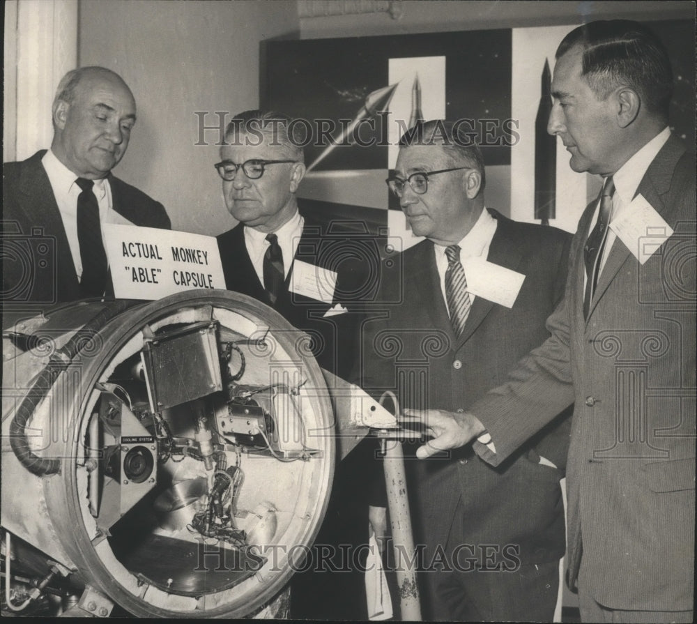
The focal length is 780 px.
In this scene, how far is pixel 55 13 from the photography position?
212cm

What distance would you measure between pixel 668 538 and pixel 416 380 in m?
0.73

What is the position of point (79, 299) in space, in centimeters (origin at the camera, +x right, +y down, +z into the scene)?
(-73, -3, 211)

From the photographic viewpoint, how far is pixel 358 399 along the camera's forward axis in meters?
2.05

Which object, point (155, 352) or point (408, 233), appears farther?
point (408, 233)

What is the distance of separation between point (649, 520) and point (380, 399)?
735mm

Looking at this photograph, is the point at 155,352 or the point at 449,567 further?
the point at 449,567

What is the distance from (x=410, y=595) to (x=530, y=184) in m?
1.14

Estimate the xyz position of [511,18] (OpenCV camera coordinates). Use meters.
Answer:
(0.45, -0.80, 2.13)

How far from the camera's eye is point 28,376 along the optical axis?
188 centimetres

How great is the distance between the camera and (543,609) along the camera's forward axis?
2.06 meters

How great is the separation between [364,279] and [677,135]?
90 centimetres

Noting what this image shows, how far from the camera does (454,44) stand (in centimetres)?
214

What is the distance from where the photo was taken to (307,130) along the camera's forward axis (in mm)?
2146

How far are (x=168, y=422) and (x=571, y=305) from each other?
1.10m

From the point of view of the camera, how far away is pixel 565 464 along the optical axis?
208 cm

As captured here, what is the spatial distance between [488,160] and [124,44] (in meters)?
1.06

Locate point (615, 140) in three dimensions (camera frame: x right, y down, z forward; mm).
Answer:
(691, -445, 2014)

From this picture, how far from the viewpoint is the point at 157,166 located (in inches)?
86.0

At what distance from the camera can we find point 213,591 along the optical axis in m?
1.80

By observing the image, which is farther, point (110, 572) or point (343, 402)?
point (343, 402)
